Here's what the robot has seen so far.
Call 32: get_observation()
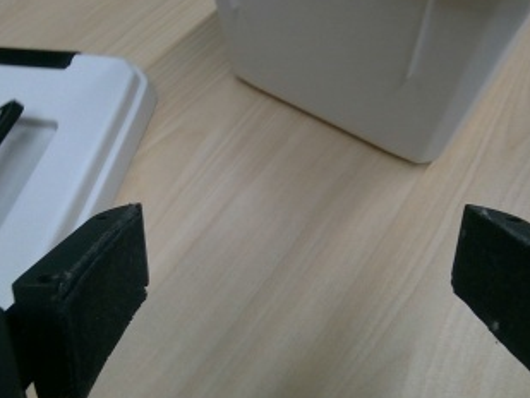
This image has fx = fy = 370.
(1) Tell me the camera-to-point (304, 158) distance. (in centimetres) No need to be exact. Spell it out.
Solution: twenty-three centimetres
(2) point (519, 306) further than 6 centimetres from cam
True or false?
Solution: true
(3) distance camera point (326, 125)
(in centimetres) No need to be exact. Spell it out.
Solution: twenty-five centimetres
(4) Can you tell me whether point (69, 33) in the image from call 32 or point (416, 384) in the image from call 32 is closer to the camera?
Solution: point (416, 384) in the image from call 32
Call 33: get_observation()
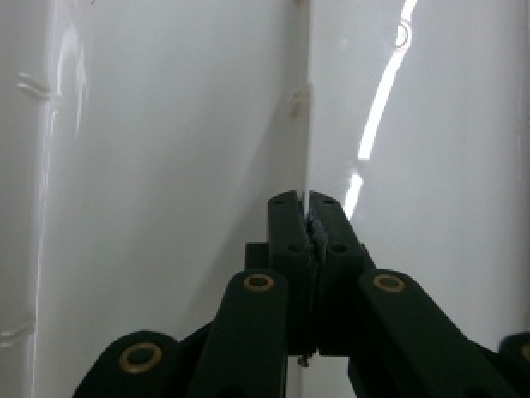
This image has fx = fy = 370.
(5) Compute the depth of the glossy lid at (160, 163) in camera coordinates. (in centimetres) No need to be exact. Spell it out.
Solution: eighteen centimetres
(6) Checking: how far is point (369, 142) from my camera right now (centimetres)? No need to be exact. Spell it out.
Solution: eighteen centimetres
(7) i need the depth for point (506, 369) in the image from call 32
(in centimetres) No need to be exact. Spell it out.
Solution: seventeen centimetres
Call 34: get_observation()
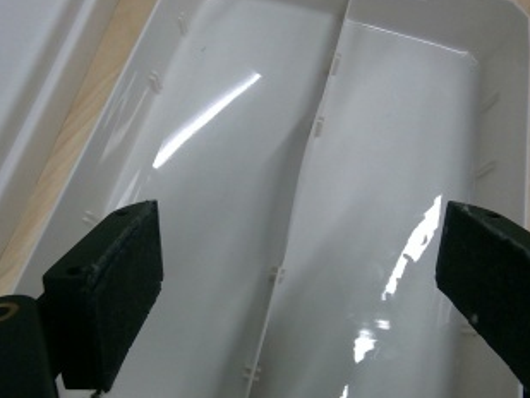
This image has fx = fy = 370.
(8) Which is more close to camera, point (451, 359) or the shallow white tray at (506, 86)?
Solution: point (451, 359)
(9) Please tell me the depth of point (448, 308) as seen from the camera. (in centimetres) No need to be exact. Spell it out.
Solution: sixteen centimetres
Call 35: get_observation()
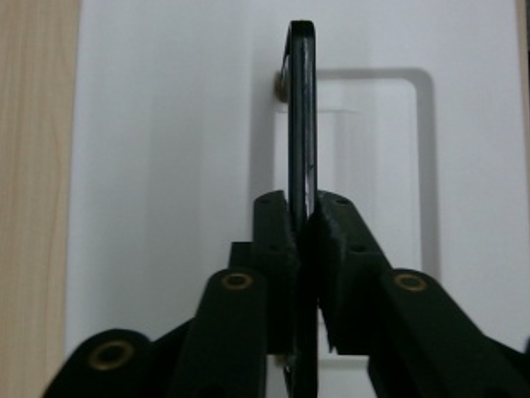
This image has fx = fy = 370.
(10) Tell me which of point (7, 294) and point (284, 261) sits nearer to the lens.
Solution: point (284, 261)
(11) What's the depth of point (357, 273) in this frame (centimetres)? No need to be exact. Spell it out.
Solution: eight centimetres
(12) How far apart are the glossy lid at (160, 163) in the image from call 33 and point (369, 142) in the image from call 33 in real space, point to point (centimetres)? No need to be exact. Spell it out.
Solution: ten centimetres
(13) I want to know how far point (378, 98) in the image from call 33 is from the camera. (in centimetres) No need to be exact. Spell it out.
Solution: eighteen centimetres
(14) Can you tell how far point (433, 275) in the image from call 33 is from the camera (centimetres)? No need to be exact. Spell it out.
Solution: eighteen centimetres
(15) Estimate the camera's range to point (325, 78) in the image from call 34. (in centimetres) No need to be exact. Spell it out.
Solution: twenty centimetres
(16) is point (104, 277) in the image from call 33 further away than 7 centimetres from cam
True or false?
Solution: true
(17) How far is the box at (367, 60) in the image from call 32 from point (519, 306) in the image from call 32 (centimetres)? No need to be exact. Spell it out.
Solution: fourteen centimetres
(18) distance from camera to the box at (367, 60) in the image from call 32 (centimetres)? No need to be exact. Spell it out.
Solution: eighteen centimetres
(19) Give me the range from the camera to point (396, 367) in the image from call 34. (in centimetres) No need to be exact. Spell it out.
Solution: fifteen centimetres
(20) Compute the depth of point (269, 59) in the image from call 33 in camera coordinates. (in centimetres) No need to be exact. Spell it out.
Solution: eighteen centimetres
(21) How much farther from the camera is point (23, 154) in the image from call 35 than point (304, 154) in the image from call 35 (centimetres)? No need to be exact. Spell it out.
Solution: nineteen centimetres
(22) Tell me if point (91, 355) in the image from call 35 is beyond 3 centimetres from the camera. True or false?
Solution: true
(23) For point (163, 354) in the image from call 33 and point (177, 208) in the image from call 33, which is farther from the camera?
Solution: point (177, 208) in the image from call 33
